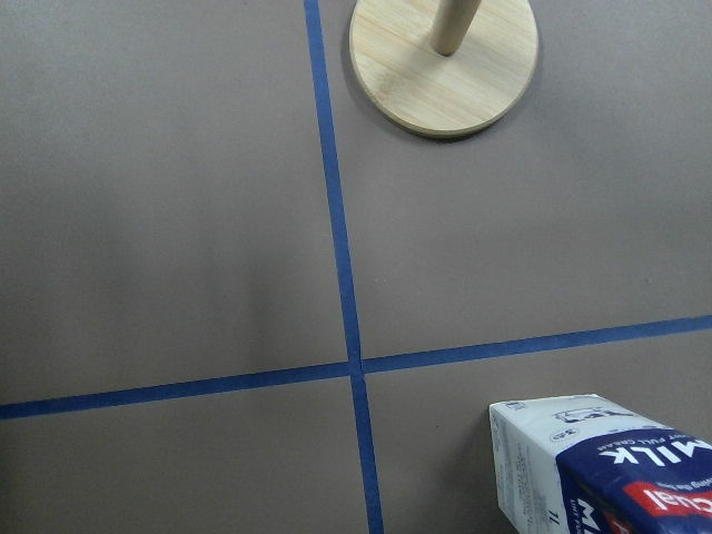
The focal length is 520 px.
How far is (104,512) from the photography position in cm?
33.8

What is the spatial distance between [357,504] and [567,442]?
0.16m

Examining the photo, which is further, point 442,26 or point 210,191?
point 210,191

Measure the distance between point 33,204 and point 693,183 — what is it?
1.457 ft

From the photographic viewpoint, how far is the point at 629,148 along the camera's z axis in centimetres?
35.1

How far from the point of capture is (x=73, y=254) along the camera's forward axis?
34.2 centimetres

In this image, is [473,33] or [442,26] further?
[473,33]

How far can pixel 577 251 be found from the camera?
13.75 inches

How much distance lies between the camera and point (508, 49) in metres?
0.34

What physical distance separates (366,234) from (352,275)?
29mm

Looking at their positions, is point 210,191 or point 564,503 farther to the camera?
point 210,191

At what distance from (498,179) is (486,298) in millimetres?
81

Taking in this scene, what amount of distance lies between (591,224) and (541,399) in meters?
0.12

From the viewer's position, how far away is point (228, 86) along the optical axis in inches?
13.65

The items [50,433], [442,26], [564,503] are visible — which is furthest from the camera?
[50,433]

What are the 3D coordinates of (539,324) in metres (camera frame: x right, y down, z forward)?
(0.123, 0.036, 0.348)

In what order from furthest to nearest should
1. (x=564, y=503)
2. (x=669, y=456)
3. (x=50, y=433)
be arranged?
(x=50, y=433)
(x=564, y=503)
(x=669, y=456)

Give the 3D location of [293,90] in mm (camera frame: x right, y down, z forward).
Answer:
(-43, -120, 348)

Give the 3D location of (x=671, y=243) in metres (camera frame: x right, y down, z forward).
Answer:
(0.214, -0.018, 0.351)

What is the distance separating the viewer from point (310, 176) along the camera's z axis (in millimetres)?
347

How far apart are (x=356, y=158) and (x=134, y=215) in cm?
15.3

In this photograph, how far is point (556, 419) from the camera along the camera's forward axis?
11.03 inches

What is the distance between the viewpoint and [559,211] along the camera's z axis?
350mm
